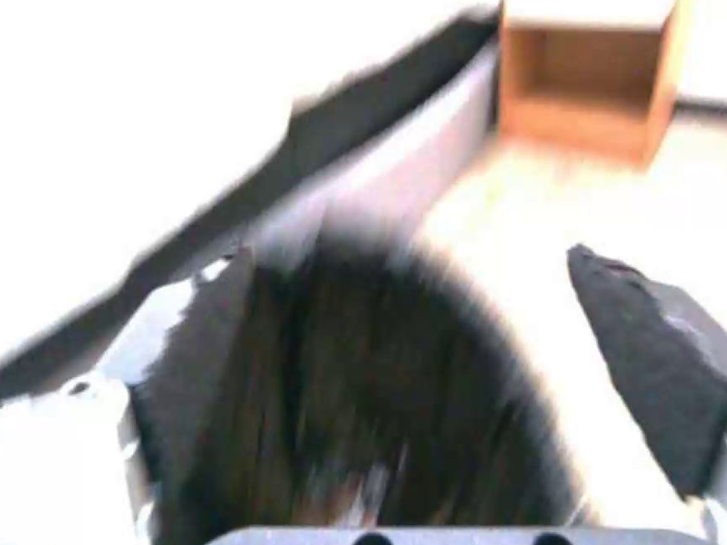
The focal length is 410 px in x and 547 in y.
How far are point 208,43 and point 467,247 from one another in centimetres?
59.0

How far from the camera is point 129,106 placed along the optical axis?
474 millimetres

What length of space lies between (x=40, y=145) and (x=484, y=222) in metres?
0.80

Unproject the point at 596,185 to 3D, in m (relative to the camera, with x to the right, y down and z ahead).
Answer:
(0.565, -0.157, 0.957)

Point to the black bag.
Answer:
[370,398]

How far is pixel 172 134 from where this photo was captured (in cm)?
51.8

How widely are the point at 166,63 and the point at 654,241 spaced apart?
89.6cm

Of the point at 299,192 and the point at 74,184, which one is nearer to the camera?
the point at 74,184

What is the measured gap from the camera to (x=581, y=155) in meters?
1.06

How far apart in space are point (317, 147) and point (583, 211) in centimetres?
60.6

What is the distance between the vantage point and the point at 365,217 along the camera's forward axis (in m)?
0.85

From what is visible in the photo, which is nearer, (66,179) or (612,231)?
(66,179)

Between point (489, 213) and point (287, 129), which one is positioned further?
point (489, 213)

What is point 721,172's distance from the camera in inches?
35.96

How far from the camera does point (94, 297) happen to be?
1.759ft

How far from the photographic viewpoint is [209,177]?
22.71 inches

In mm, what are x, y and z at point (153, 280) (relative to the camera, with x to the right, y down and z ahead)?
(-304, 9, 602)

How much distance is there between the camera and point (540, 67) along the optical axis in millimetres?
1248
